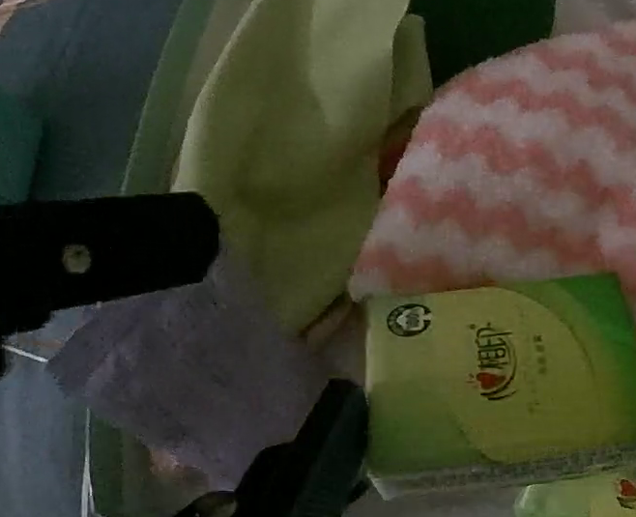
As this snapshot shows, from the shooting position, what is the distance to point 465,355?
12.4 cm

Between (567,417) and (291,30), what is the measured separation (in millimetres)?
123

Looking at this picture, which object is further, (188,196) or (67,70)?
(67,70)

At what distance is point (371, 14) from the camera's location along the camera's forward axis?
0.491 ft

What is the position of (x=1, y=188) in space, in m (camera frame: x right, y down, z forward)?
(-0.161, -0.031, 0.265)

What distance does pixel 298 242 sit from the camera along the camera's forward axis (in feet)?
0.566

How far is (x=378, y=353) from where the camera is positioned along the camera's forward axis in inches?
5.13

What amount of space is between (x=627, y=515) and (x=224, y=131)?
0.146 m

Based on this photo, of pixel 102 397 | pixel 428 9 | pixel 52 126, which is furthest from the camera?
pixel 52 126

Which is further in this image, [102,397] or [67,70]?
[67,70]

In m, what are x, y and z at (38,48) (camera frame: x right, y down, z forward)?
(-0.183, -0.121, 0.326)

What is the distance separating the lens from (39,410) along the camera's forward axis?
242 mm

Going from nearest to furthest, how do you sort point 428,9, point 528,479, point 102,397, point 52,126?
point 528,479
point 102,397
point 428,9
point 52,126

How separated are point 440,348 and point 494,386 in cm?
1.5

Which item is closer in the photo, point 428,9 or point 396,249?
point 396,249

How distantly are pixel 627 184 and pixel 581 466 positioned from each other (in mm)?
72

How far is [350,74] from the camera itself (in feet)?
0.505

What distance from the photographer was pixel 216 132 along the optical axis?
0.158 meters

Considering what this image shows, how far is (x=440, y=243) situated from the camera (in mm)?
144

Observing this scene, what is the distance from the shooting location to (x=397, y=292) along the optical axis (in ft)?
0.483

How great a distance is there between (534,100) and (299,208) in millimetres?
72

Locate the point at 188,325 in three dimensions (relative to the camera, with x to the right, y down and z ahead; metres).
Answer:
(-0.032, 0.016, 0.144)

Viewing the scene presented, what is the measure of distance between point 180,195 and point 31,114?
0.222 meters
